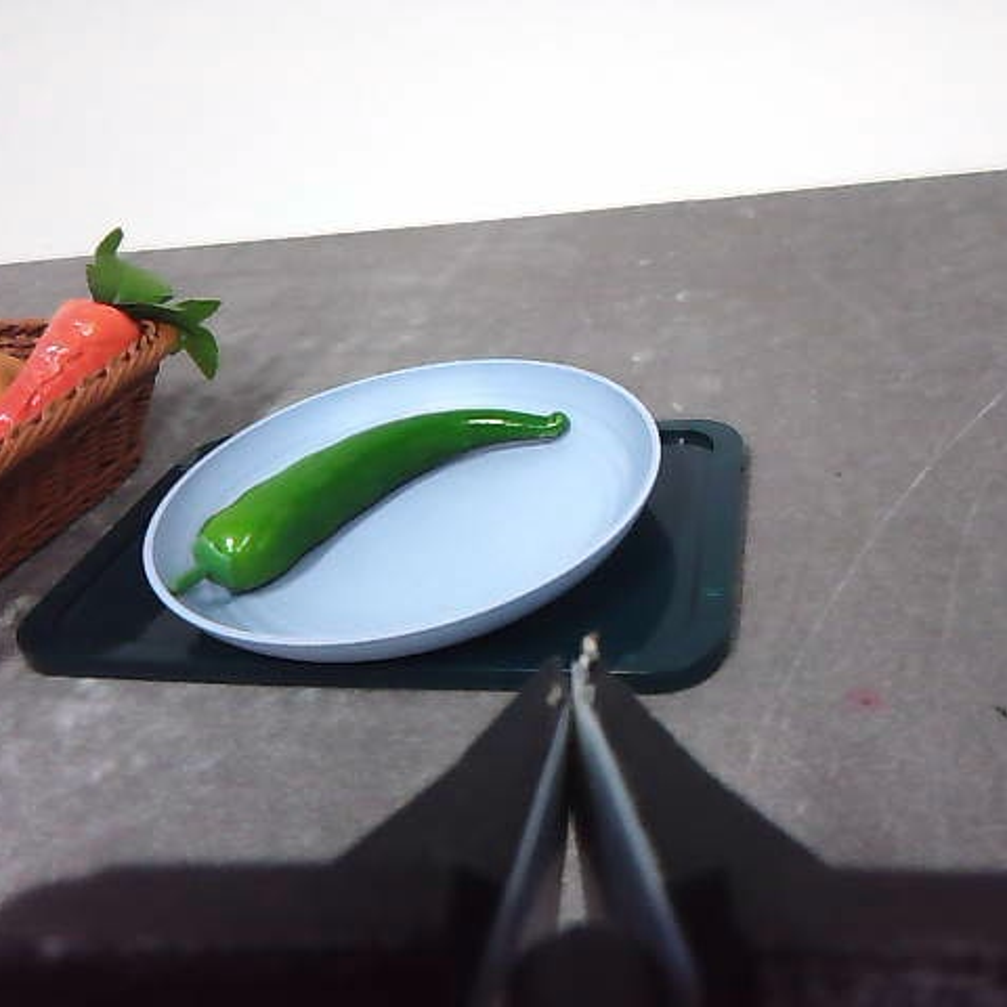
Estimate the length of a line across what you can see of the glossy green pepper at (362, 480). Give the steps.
Real span ~ 14.8 cm
Edges: (184, 571), (504, 409)
Span in pixels = sqrt((504 - 184)**2 + (571 - 409)**2) = 359 px
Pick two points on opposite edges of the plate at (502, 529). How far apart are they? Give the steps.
Real span ~ 18.9 cm
Edges: (149, 581), (660, 444)
Span in pixels = sqrt((660 - 149)**2 + (581 - 444)**2) = 529 px
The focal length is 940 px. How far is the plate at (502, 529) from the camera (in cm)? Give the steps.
Depth = focal length * real span / span in pixels = 940 * 18.9 / 529 = 33.6 cm
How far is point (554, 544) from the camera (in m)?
0.353
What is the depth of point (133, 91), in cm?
73.6
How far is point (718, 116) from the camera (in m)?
0.684
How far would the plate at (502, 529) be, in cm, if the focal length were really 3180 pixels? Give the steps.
Depth = focal length * real span / span in pixels = 3180 * 18.9 / 529 = 113.6 cm
